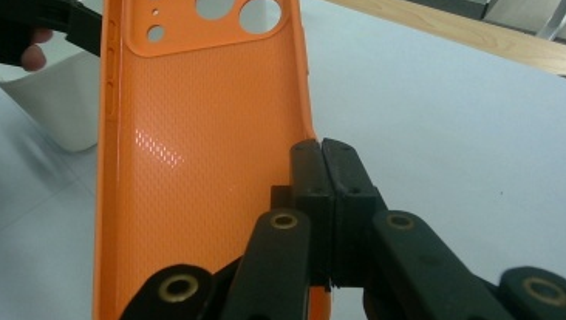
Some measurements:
(1) Roughly how much farther back than the spot at (306, 238) is the spot at (342, 87)? [centimeters] Just the number.
Solution: 29.0
(2) Need the closer of the case located at (194, 158) and the spot at (350, 169) to the camera.
Solution: spot at (350, 169)
(3) the spot at (13, 105) further from lens than the spot at (186, 271)
(Y/N)
Solution: Y
(4) I'd like the distance from the camera to the spot at (115, 279). [centimeters] Just the number.
Solution: 13.8
(5) Where along the depth axis is the spot at (280, 95), counting from the camera? [centimeters] Just the number.
Solution: 15.8
(6) If you stretched a string from the spot at (115, 279) straight to the case located at (194, 158), how long would it be? [centimeters] Just the number.
Solution: 5.9
